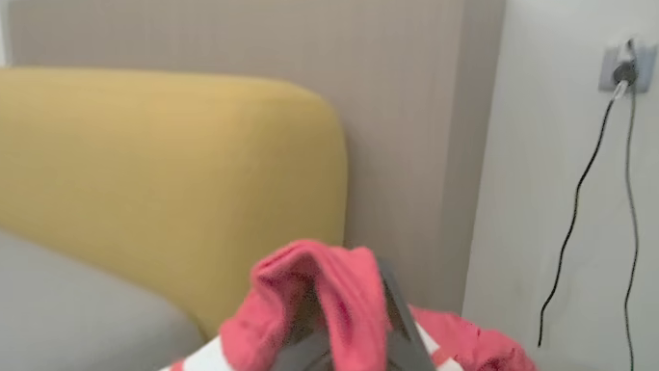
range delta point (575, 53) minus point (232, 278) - 0.14 metres
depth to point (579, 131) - 0.90 metres
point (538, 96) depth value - 0.92 metres
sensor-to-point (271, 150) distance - 0.75 metres
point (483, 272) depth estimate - 1.02 metres
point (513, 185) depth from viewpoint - 0.97 metres
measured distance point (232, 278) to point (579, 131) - 0.70 metres
